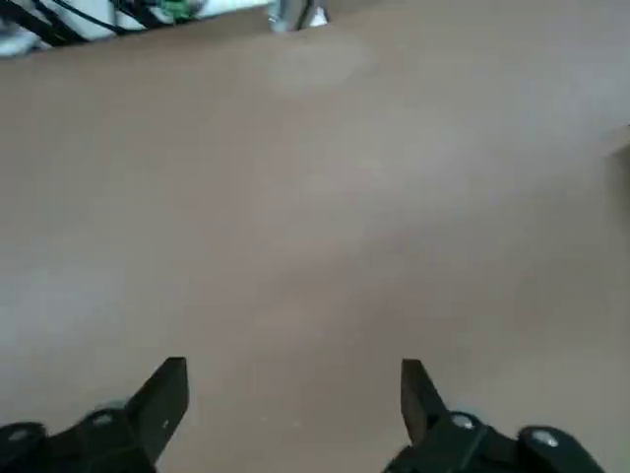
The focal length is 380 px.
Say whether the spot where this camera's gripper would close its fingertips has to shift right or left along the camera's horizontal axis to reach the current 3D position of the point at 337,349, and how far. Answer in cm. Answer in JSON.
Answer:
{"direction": "right", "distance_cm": 3.5}

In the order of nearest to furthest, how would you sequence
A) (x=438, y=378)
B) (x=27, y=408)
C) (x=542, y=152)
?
1. (x=27, y=408)
2. (x=438, y=378)
3. (x=542, y=152)

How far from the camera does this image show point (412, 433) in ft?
0.41

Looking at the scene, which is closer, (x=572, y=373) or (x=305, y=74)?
(x=305, y=74)

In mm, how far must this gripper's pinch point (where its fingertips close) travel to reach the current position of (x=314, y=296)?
333

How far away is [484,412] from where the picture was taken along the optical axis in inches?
21.40

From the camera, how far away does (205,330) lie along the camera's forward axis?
456 mm

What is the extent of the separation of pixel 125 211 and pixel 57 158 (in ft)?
0.30

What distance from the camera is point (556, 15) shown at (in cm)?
59.2

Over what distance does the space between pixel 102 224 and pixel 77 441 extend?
0.39 m

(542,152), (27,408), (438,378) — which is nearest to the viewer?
(27,408)

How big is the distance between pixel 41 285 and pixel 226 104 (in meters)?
0.29

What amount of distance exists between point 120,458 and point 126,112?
0.45 m

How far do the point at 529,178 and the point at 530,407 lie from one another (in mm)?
341

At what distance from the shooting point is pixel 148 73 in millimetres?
445

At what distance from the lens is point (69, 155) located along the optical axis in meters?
0.42

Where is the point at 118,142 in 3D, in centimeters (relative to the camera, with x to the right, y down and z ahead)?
(-22.8, -11.5, 43.6)

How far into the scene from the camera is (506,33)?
569 millimetres

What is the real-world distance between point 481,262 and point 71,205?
53.2cm

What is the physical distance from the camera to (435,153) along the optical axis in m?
0.54

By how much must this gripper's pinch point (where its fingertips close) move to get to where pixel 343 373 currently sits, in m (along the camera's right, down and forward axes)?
(0.042, 0.121, 0.340)

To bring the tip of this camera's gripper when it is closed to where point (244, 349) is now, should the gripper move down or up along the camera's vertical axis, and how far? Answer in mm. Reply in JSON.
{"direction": "down", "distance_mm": 81}

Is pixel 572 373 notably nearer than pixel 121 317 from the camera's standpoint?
No

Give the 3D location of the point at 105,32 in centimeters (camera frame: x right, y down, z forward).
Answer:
(-24.1, -23.9, 43.1)

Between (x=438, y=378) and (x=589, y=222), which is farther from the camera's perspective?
(x=589, y=222)

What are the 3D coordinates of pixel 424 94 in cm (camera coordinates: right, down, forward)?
(15.2, -20.8, 53.4)

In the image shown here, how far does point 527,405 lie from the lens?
562mm
